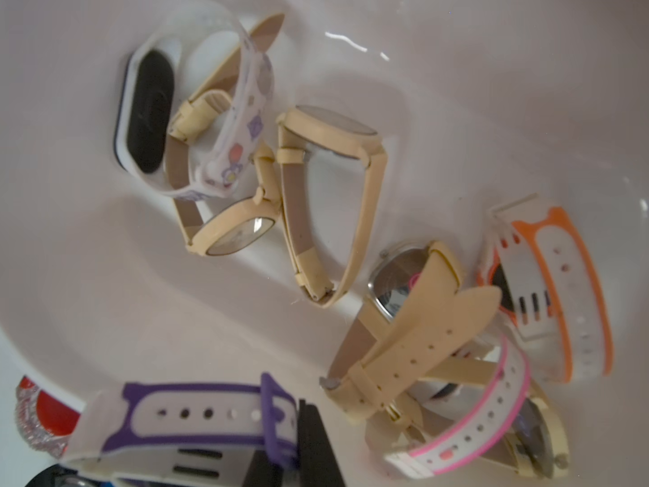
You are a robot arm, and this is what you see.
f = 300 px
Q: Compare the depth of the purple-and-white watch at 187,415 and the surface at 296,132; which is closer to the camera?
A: the purple-and-white watch at 187,415
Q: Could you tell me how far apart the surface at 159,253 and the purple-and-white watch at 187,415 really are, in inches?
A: 3.9 inches
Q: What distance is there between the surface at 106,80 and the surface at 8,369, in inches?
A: 7.4 inches
